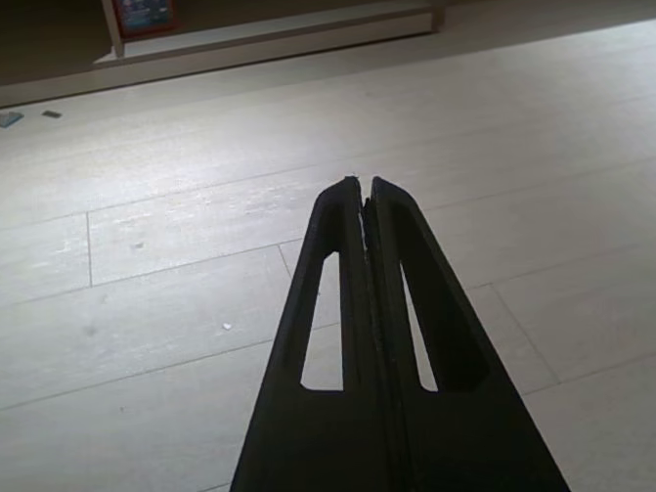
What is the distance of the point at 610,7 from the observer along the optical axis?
1740mm

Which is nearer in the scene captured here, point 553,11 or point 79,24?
point 79,24

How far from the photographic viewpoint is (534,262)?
1.048 meters

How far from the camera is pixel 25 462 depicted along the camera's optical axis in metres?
0.800

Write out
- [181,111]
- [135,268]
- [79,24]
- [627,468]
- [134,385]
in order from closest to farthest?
1. [627,468]
2. [134,385]
3. [135,268]
4. [181,111]
5. [79,24]

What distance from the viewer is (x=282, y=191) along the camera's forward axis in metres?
1.184

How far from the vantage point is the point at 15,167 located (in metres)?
1.249

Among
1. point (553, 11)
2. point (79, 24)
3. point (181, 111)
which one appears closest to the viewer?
point (181, 111)

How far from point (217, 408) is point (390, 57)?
1.029 metres

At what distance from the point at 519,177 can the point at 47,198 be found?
89.2cm

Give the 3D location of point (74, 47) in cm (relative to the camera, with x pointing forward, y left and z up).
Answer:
(145.8, 59.5, 46.9)

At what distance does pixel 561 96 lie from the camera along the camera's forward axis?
141.3 centimetres

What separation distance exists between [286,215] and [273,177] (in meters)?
0.113

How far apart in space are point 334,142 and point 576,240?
0.501 meters

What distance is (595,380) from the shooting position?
34.76 inches

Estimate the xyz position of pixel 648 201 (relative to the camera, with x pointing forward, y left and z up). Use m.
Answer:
(1.155, -0.578, 0.081)

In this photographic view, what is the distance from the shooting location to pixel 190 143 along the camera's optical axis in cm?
130.5

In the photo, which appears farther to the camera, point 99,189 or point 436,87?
point 436,87

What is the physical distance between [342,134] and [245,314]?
1.660ft

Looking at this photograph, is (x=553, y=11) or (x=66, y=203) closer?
(x=66, y=203)

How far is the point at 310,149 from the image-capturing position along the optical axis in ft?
4.208

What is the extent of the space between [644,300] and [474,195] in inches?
13.26

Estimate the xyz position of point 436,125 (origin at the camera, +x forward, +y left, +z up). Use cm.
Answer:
(133.7, -22.9, 25.6)
